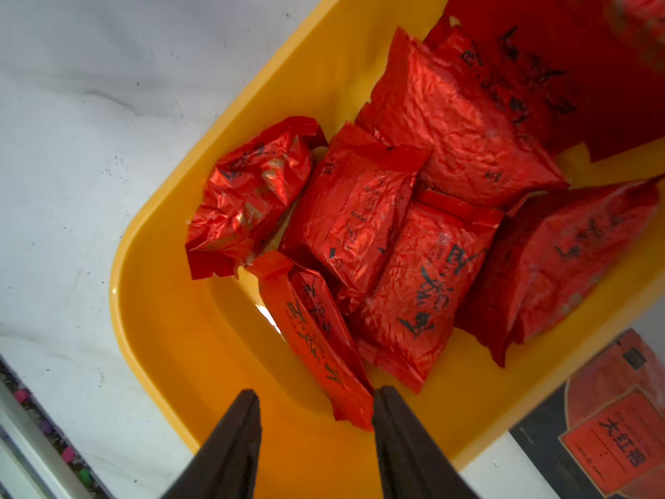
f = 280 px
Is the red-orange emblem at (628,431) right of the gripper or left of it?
Right

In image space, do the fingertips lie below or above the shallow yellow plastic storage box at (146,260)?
Below

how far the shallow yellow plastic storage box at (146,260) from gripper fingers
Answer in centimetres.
10.1 centimetres

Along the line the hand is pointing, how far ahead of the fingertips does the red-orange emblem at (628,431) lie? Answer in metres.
0.034 metres

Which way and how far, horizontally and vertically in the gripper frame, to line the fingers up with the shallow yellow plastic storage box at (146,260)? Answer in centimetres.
Left: 8.2 centimetres and up: 2.1 centimetres

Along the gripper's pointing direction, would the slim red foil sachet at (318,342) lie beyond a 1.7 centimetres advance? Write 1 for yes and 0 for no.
1

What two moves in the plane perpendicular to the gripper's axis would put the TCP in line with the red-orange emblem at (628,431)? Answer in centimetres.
Right: 17.3 centimetres and down: 6.8 centimetres

